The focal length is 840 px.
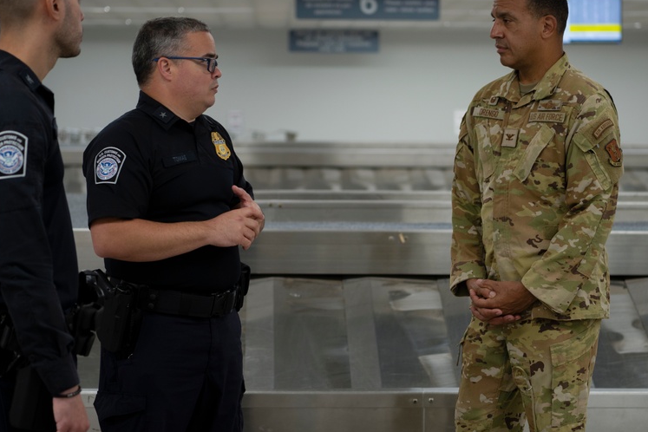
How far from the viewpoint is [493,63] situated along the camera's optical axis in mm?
23607

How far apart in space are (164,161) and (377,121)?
21.6m

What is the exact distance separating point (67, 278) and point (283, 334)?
5.55ft

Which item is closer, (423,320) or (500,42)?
(500,42)

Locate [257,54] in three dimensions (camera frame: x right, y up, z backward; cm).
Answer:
(-186, 450, -2332)

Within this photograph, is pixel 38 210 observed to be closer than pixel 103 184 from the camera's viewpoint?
Yes

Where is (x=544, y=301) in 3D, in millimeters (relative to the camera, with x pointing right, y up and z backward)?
(583, -226, -2264)

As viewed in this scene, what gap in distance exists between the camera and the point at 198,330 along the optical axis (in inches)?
87.9

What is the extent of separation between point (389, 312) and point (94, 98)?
21.1m

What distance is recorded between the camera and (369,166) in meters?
11.6

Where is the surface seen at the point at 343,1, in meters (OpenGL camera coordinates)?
(0.35, 3.93, -15.41)

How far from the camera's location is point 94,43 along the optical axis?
23.1 meters

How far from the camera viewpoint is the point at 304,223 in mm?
4731

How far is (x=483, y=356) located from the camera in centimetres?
243

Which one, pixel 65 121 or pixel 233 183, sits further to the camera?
pixel 65 121

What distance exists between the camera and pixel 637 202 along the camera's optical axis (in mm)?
5322

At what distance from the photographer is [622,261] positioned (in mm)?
3526

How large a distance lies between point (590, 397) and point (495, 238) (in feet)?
3.20

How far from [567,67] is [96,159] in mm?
1343

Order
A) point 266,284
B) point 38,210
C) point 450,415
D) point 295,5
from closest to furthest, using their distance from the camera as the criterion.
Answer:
point 38,210 < point 450,415 < point 266,284 < point 295,5

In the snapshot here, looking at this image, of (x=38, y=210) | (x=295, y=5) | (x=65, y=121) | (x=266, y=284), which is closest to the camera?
(x=38, y=210)

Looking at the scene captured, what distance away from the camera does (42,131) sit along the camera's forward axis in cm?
166

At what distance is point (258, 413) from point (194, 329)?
0.92 meters
